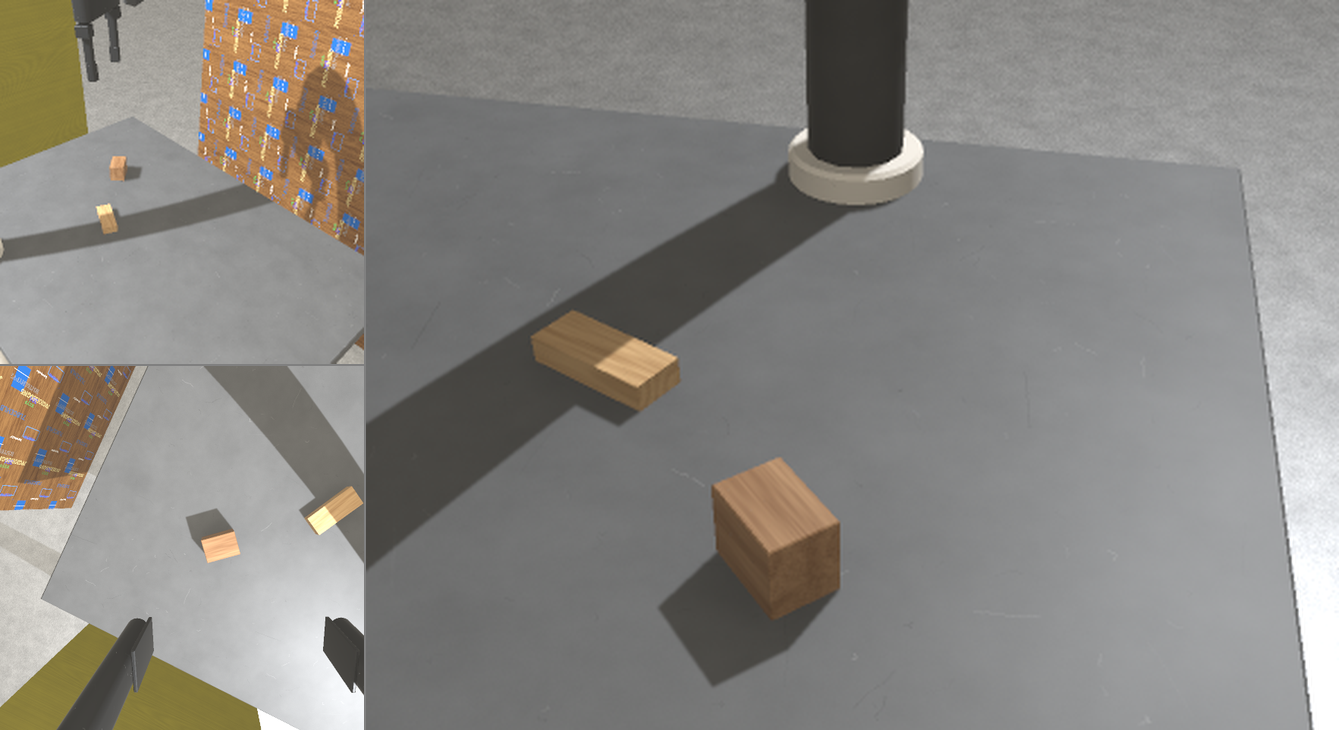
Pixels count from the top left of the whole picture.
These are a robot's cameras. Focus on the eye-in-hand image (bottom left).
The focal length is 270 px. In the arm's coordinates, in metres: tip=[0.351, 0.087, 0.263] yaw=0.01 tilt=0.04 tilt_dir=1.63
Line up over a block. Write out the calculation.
Block: pixel (220, 546)
Where the gripper would land: (225, 555)
Gap right in the image ~ -0.006 m
Gap up in the image ~ 0.013 m
Image right, in the arm's axes = (cos(yaw), sin(yaw)) = (cos(0.01), sin(0.01)) = (1.000, 0.010)
Image up, in the arm's axes = (-sin(yaw), cos(yaw)) = (-0.010, 1.000)
Move = gap right * image right + gap up * image up = -0.006 * (1.000, 0.010) + 0.013 * (-0.010, 1.000) = (-0.006, 0.013) m
New position = tip + move = (0.351, 0.087) + (-0.006, 0.013) = (0.345, 0.100) m
Distance to move = sqrt((-0.006)**2 + 0.013**2) = 0.014 m
Lined up before the move (within 0.02 m)? 0.014 < 0.02, so yes
